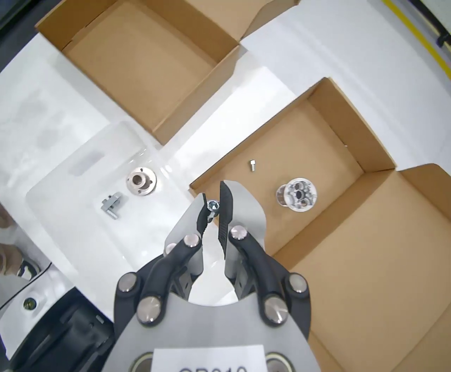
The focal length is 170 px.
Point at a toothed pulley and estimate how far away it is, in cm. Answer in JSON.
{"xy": [297, 194], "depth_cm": 29.0}
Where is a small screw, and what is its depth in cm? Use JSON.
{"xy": [213, 205], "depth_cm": 12.0}
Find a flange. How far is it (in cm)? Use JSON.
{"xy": [140, 181], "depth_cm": 32.6}
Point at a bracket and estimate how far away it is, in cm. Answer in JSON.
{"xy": [112, 205], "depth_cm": 32.6}
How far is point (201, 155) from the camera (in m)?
0.338
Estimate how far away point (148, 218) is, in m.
0.331
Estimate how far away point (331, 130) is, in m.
0.345
